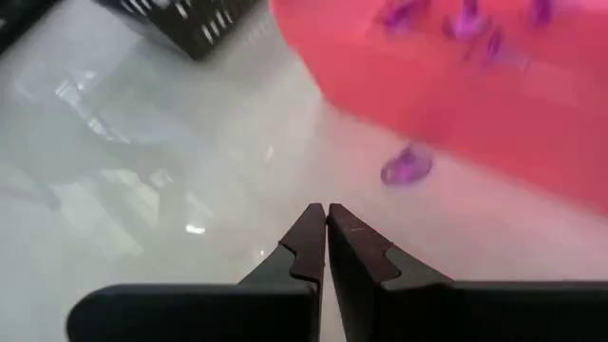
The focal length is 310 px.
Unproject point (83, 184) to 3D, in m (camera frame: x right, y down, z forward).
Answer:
(-0.144, 0.009, 0.201)

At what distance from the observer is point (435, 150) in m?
0.147

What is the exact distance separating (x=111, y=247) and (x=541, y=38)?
0.834ft

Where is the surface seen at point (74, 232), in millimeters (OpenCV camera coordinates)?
(-138, 37, 186)

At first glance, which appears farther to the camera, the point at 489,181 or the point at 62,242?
the point at 62,242

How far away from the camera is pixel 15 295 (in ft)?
0.581

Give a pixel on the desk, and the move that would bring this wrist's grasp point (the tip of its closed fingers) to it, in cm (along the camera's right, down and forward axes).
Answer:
(142, 190), offset (-10.6, -0.7, 7.6)

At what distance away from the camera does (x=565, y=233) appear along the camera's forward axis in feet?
0.393

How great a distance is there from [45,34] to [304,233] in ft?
1.223

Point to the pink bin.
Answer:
(494, 95)

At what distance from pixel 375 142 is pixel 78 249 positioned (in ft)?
0.591

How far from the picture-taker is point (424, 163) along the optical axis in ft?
0.481

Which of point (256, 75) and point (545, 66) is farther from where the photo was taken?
point (256, 75)

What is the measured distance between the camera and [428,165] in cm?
14.6

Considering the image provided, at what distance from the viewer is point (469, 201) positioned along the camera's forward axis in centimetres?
13.4

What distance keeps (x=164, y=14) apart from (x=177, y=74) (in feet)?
0.175

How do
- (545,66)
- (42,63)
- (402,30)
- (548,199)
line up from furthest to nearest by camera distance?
(42,63), (402,30), (545,66), (548,199)

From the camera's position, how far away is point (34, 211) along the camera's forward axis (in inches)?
7.98

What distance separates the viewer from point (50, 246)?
0.610 feet
